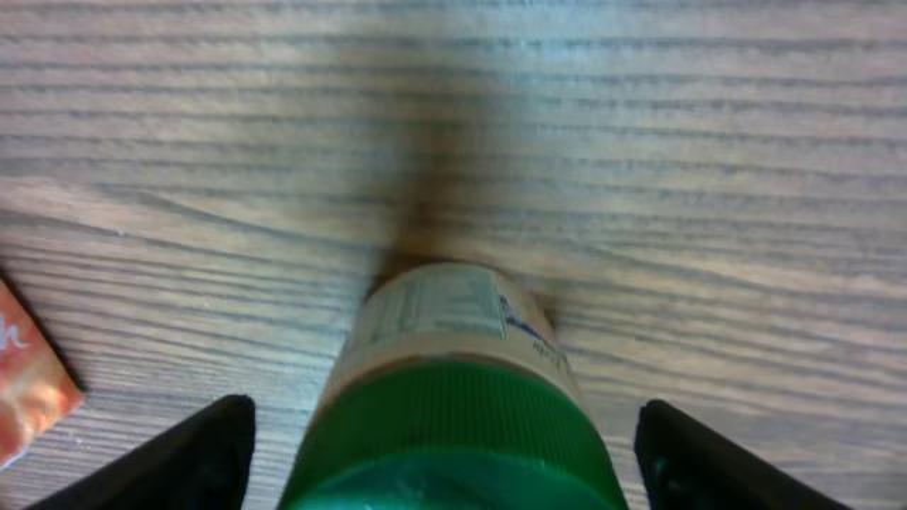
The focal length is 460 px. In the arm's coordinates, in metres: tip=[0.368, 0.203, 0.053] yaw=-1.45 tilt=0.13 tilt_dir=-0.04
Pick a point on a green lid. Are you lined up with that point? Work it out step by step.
Green lid: pixel (451, 434)
Where the gripper would land: (446, 306)
Error right in the picture ≈ 0.001 m
Error up in the picture ≈ 0.013 m, ignoring height (the point only appears below the landing spot because of the viewpoint)
Picture right, in the arm's axes = (cos(yaw), sin(yaw)) = (cos(-1.45), sin(-1.45)) = (0.121, -0.993)
Picture up, in the arm's axes = (-sin(yaw), cos(yaw)) = (0.993, 0.121)
Move = error right × picture right + error up × picture up = 0.001 × (0.121, -0.993) + 0.013 × (0.993, 0.121) = (0.013, 0.001) m
Goal = tip + move = (0.368, 0.203) + (0.013, 0.001) = (0.381, 0.204) m
Distance to move = √(0.013² + 0.001²) = 0.013 m
Lined up (within 0.02 m)? 0.013 < 0.02, so yes
